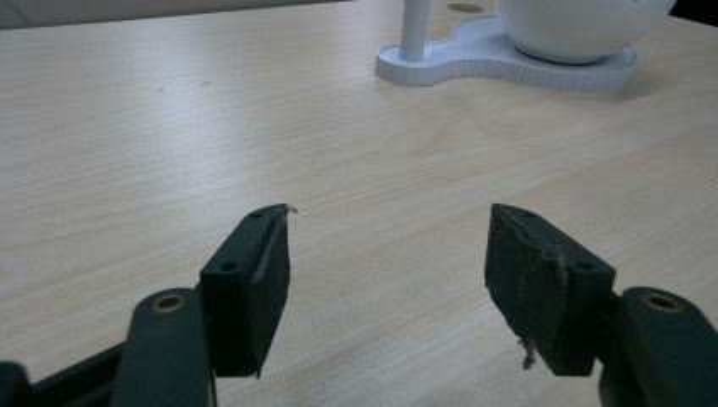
Which has the larger distance to the camera, the point at x=392, y=341 or the point at x=95, y=128?
a. the point at x=95, y=128
b. the point at x=392, y=341

a

Which has the larger distance to the camera, the point at x=93, y=314 or the point at x=339, y=128?
a. the point at x=93, y=314
b. the point at x=339, y=128

b

Which has the larger distance to the camera, the point at x=97, y=323 or the point at x=327, y=182?
a. the point at x=97, y=323
b. the point at x=327, y=182

b

